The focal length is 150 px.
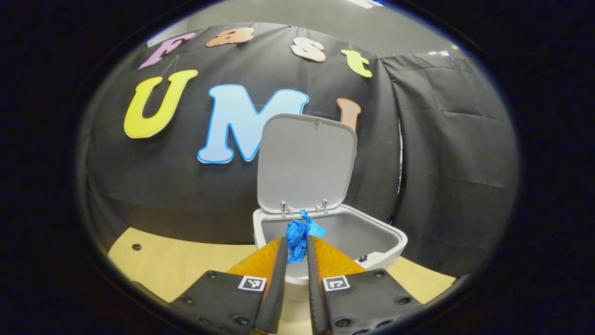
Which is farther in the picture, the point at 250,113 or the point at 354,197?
the point at 354,197

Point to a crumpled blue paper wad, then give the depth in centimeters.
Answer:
(297, 232), 15.3 centimeters

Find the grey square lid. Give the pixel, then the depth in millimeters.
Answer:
[304,160], 296 millimeters

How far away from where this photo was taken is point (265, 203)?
28.8cm

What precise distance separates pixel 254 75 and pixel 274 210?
22.33 inches

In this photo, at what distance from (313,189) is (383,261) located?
218 millimetres

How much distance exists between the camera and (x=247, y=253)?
46.6cm

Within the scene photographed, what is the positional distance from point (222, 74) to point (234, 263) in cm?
80.2

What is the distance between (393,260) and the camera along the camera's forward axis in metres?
0.15

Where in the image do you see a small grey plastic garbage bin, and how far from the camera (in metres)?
(381, 244), 0.205 metres

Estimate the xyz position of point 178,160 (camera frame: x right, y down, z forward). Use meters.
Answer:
(-0.416, -0.047, 0.402)

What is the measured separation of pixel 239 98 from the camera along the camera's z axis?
45.2 centimetres

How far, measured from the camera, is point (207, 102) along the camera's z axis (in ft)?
1.36

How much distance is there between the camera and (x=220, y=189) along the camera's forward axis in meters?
0.47

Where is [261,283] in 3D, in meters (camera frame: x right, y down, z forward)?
(-0.019, 0.069, 0.058)

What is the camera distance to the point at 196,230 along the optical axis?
0.45 metres

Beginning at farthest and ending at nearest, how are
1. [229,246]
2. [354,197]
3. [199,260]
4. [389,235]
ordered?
[354,197], [229,246], [199,260], [389,235]

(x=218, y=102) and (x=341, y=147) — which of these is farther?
(x=218, y=102)

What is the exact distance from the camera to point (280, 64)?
0.49 m

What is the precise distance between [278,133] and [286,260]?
23.1 centimetres
